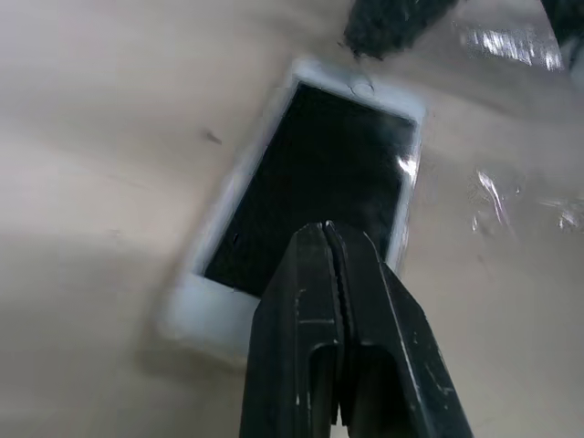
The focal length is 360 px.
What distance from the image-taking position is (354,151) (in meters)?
0.134

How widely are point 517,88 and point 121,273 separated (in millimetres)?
208

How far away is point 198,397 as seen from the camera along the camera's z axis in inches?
3.24

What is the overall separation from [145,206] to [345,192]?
6.4 centimetres

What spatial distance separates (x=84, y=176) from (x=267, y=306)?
8.0 cm

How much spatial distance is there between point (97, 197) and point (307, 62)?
0.348ft

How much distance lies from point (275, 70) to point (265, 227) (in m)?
0.079

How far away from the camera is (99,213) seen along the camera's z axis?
10.5 centimetres

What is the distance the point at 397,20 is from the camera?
136 mm

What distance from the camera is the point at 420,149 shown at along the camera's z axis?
0.144 metres

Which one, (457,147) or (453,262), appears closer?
(453,262)

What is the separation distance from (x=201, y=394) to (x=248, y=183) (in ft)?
0.209

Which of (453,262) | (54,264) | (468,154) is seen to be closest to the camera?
(54,264)

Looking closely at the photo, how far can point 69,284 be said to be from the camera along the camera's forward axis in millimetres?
93

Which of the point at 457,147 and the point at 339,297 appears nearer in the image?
the point at 339,297

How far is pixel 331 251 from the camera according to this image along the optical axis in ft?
0.254

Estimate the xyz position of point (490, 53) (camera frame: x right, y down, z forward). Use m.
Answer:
(0.114, -0.096, 0.204)

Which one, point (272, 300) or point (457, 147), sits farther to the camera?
point (457, 147)

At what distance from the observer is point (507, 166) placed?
0.496 feet

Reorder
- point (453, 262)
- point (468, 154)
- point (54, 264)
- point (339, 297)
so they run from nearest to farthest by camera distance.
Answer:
point (339, 297)
point (54, 264)
point (453, 262)
point (468, 154)

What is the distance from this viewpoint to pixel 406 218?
12.3 centimetres

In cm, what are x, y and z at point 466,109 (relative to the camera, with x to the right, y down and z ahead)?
(8.2, -5.2, 16.7)

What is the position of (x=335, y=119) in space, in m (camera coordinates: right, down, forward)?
(0.017, -0.040, 0.143)
